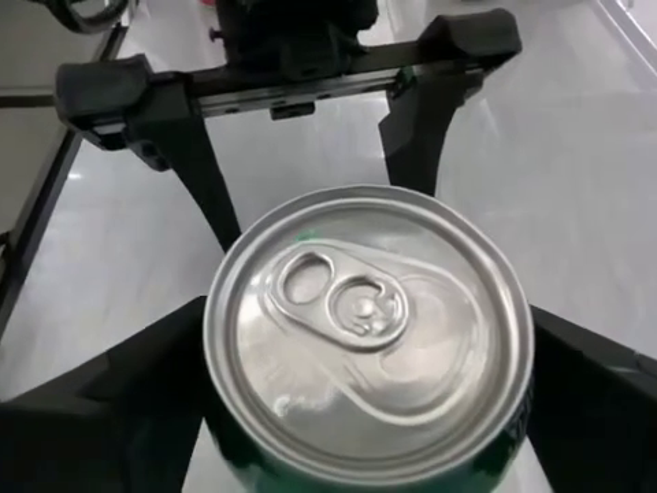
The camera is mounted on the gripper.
Work out how far the point at (370, 306) is from the camera's viewpoint.
(a) 9 inches
(b) 5 inches
(c) 3 inches
(d) 6 inches
(c)
Tell me the distance between the camera and the point at (624, 407).
(a) 1 inch
(b) 3 inches
(b)
How far is the point at (374, 378) from me, looking through this camera?
(a) 6 inches
(b) 3 inches
(b)
What's the camera depth reading for the point at (326, 412)?
(a) 1 inch
(b) 2 inches
(c) 3 inches
(c)
How far does the point at (568, 251) lie from the point of view of this shot?
(a) 6 inches
(b) 9 inches
(c) 18 inches
(d) 13 inches
(b)
From this vantage point, how far off is the point at (370, 329)?
(a) 1 inch
(b) 15 inches
(c) 3 inches
(d) 7 inches
(c)
Estimate the camera's range to the point at (22, 154).
(a) 28 inches
(b) 57 inches
(c) 14 inches
(b)
